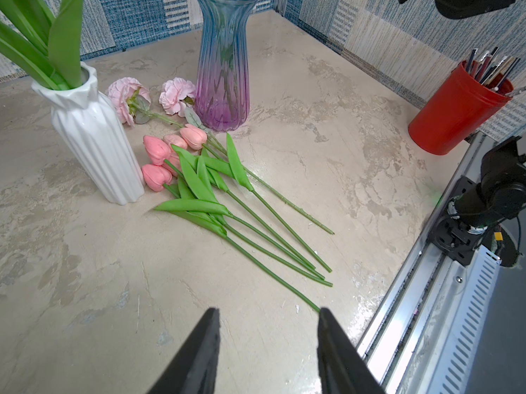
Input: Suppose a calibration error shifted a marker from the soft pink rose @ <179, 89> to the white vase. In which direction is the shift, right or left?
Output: Left
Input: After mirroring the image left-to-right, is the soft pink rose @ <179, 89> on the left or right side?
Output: Right
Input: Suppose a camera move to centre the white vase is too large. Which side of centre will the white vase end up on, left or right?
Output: Right
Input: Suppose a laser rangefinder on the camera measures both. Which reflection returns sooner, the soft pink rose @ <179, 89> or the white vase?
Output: The white vase
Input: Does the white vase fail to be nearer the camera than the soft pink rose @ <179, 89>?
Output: No
